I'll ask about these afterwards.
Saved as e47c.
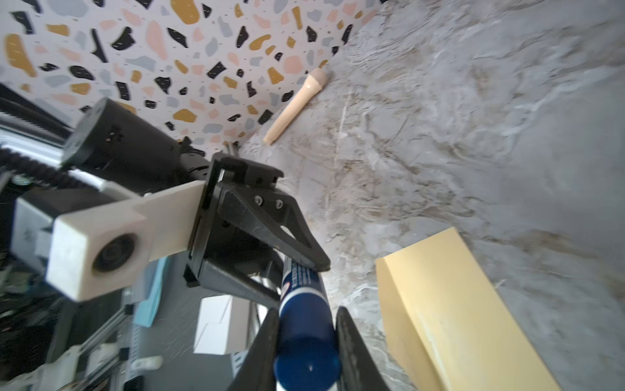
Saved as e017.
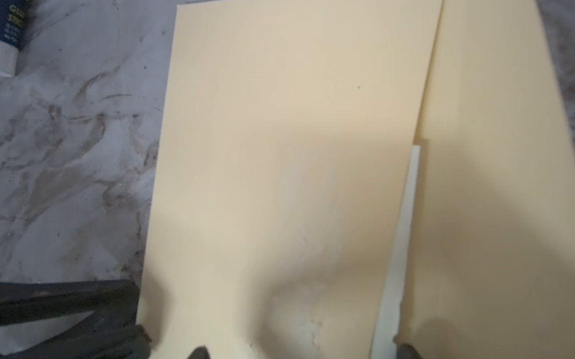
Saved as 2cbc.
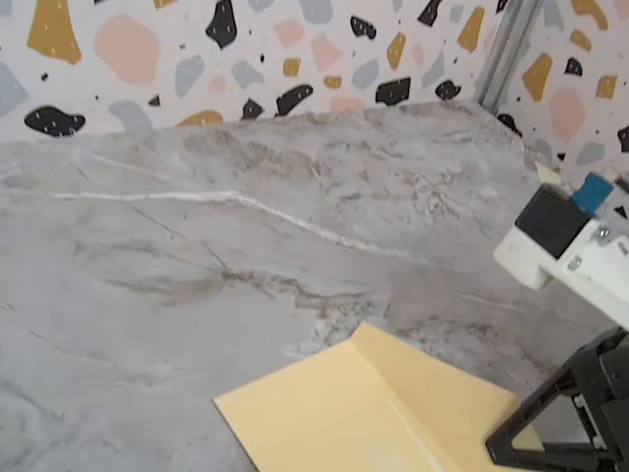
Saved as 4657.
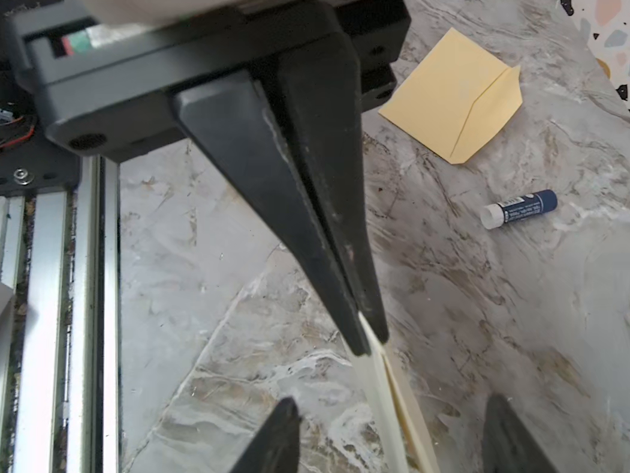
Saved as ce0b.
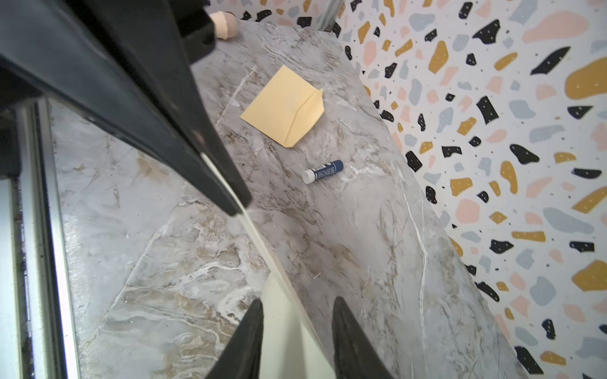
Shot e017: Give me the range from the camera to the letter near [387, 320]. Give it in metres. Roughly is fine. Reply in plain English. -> I'd say 0.10 meters.
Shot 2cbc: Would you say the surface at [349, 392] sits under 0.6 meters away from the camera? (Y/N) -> Y.
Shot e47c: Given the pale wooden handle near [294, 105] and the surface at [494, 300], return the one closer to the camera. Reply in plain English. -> I'd say the surface at [494, 300].
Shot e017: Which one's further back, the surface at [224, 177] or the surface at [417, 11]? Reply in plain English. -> The surface at [224, 177] is deeper.
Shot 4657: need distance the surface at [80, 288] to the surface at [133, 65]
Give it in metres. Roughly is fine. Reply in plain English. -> Somewhere around 0.33 meters.
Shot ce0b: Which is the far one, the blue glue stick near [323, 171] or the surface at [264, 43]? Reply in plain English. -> The surface at [264, 43], I'd say.
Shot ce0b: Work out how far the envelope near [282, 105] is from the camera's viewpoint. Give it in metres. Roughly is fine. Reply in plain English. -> Estimated at 0.50 meters.
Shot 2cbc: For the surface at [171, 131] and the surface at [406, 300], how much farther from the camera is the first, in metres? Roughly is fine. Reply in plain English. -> It's 0.12 meters farther away.
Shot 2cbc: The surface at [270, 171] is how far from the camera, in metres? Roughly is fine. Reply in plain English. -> The depth is 0.55 meters.
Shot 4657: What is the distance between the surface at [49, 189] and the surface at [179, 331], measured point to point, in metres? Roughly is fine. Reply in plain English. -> I'd say 0.17 meters.
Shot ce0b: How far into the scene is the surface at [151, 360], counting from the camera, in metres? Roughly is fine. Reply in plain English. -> It's roughly 0.25 meters from the lens.
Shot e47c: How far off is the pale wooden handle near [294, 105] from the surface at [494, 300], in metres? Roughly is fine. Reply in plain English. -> It's about 0.55 meters.
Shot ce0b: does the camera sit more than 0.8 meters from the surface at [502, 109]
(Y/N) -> N.
